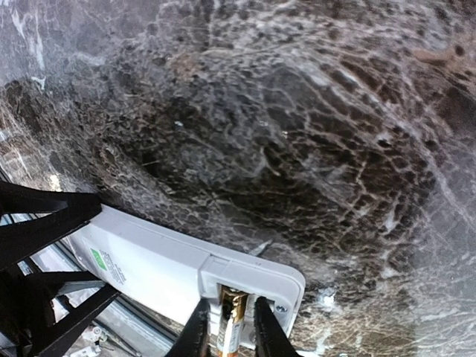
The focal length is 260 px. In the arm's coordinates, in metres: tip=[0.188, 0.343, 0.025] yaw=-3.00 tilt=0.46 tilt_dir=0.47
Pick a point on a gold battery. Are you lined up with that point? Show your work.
Gold battery: at (233, 299)
Spot straight below the gripper: (231, 308)
Error right in the image: about 0.002 m
Error up in the image: about 0.011 m
Image right, in the arm's axes = (cos(yaw), sin(yaw)) = (cos(-3.00), sin(-3.00)) = (-0.990, -0.141)
Image up, in the arm's axes = (-sin(yaw), cos(yaw)) = (0.141, -0.990)
Move = error right * image right + error up * image up = 0.002 * (-0.990, -0.141) + 0.011 * (0.141, -0.990) = (0.000, -0.011) m
Goal = tip + move = (0.188, 0.343) + (0.000, -0.011) = (0.188, 0.332) m
Length of the move = sqrt(0.000^2 + (-0.011)^2) = 0.011 m
Lined up (within 0.02 m)? 0.011 < 0.02, so yes
